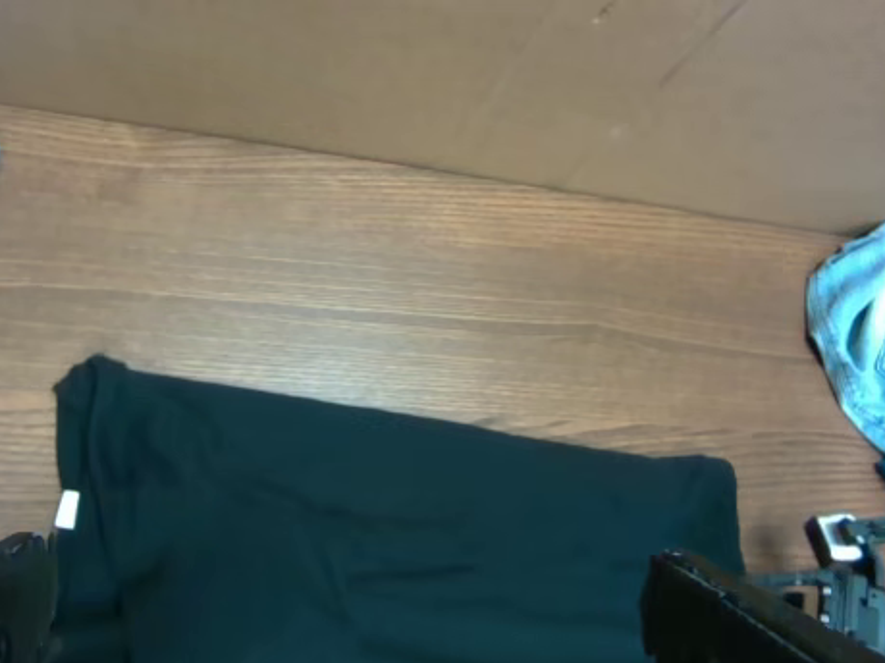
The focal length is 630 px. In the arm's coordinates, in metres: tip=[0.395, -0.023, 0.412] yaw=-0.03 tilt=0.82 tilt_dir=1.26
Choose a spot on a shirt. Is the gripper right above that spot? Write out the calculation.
Shirt: pixel (390, 521)
Going straight down, the gripper lands at: (191, 558)
Error right in the picture ≈ 0.158 m
Error up in the picture ≈ 0.032 m
Picture right, in the arm's axes = (cos(yaw), sin(yaw)) = (cos(-0.03), sin(-0.03)) = (1.000, -0.030)
Picture up, in the arm's axes = (-sin(yaw), cos(yaw)) = (0.030, 1.000)
Move = error right × picture right + error up × picture up = 0.158 × (1.000, -0.030) + 0.032 × (0.030, 1.000) = (0.159, 0.027) m
Target = tip + move = (0.395, -0.023) + (0.159, 0.027) = (0.554, 0.004) m
Length of the move = √(0.159² + 0.027²) = 0.161 m
Lined up (within 0.02 m)? 0.161 ≥ 0.02, so no
